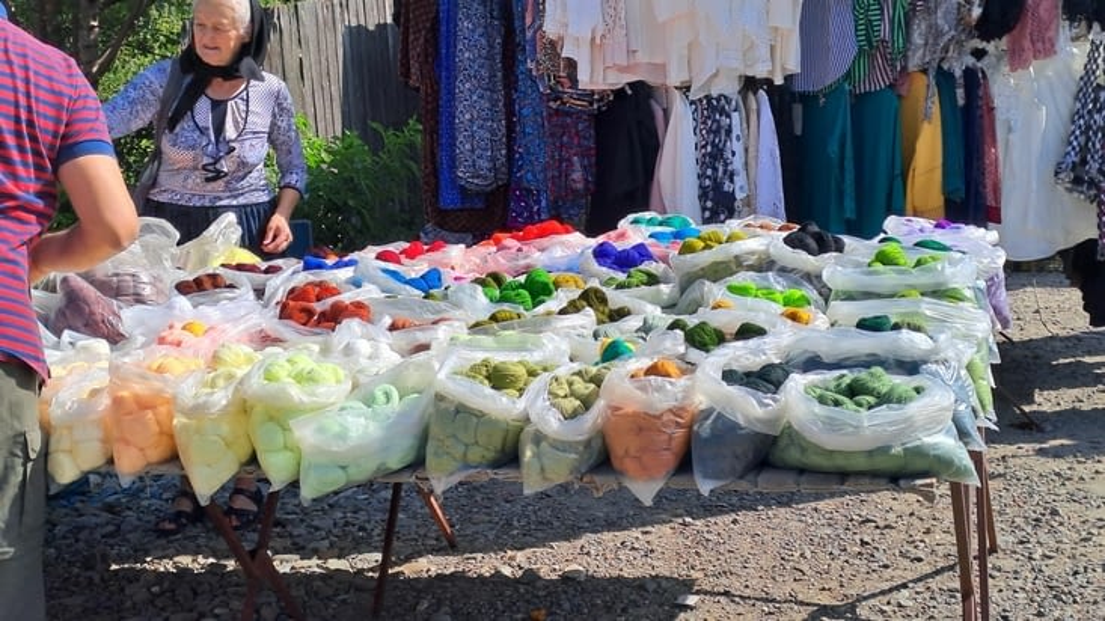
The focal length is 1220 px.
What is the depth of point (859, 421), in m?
2.309
